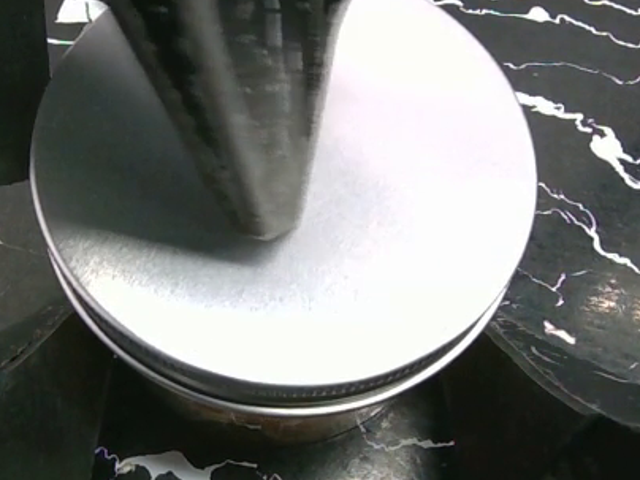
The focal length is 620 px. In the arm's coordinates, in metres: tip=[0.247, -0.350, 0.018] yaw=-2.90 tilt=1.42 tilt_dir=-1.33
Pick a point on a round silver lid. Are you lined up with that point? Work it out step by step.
Round silver lid: pixel (406, 247)
Where the gripper would land if lowered vertically: (283, 317)
Gap right in the picture ≈ 0.021 m
Gap up in the picture ≈ -0.016 m, ignoring height (the point only appears above the landing spot because of the viewpoint)
Picture right, in the arm's axes = (cos(yaw), sin(yaw)) = (cos(-2.90), sin(-2.90)) = (-0.971, -0.239)
Picture up, in the arm's axes = (-sin(yaw), cos(yaw)) = (0.239, -0.971)
Move = gap right · picture right + gap up · picture up = 0.021 · (-0.971, -0.239) + (-0.016) · (0.239, -0.971) = (-0.024, 0.011) m
Goal = tip + move = (0.247, -0.350) + (-0.024, 0.011) = (0.223, -0.339) m
Length of the move = √((-0.024)² + 0.011²) = 0.026 m
Lined up (within 0.02 m)? 0.026 ≥ 0.02, so no
